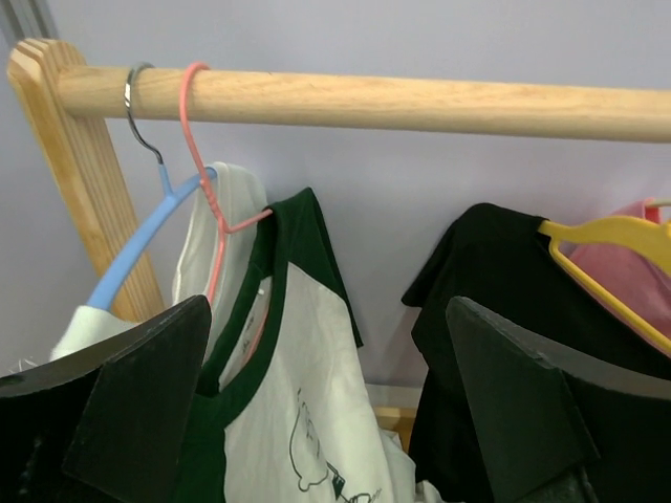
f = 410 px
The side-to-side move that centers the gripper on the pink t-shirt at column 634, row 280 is twenty-eight centimetres right.
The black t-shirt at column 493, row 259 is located thirty-two centimetres from the end effector's fingertips.
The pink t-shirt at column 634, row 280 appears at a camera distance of thirty-eight centimetres.
